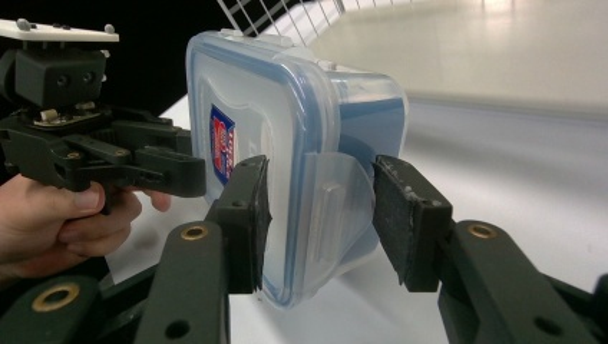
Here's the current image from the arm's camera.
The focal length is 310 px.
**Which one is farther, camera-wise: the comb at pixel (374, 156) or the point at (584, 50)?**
no comb visible

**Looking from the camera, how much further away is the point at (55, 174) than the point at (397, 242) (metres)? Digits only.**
0.081

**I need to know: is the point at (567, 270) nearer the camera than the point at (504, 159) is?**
yes

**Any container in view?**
yes

